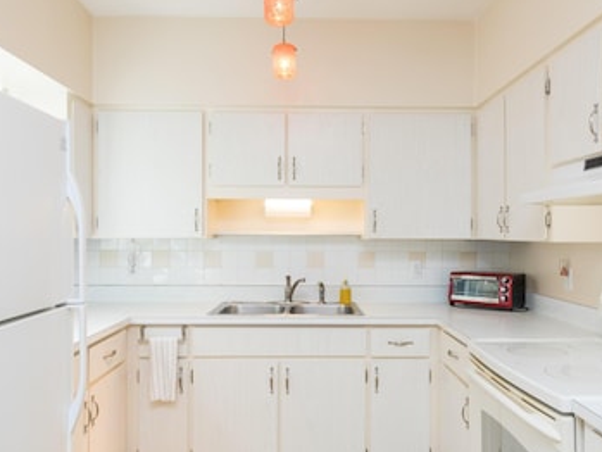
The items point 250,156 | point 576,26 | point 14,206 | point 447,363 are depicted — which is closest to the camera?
point 14,206

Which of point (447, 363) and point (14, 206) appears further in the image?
point (447, 363)

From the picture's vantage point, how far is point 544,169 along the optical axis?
2053mm

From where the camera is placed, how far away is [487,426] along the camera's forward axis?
1808 millimetres

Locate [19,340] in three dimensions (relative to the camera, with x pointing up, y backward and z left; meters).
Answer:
(-0.26, -1.13, 0.63)

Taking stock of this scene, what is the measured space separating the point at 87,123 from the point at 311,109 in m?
1.26

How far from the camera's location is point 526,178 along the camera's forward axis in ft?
7.29

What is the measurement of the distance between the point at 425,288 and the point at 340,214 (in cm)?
72

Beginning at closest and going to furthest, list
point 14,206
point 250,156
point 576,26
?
point 14,206
point 576,26
point 250,156

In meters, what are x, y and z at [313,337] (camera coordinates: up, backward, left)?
(-0.59, -2.55, -0.07)

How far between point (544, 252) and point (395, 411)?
1179 millimetres

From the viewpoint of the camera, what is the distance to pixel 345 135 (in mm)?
2888

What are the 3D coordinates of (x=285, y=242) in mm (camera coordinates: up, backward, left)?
(-110, -3131, 92)

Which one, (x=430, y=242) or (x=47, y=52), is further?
(x=430, y=242)

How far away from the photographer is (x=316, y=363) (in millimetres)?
2547

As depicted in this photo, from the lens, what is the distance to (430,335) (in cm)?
254

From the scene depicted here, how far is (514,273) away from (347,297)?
3.25 feet

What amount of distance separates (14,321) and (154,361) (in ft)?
4.79

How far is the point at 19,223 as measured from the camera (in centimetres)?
114

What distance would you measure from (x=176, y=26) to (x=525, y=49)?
189 centimetres

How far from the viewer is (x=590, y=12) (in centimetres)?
172

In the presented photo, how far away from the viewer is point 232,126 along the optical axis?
9.45 feet

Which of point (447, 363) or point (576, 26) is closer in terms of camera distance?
point (576, 26)
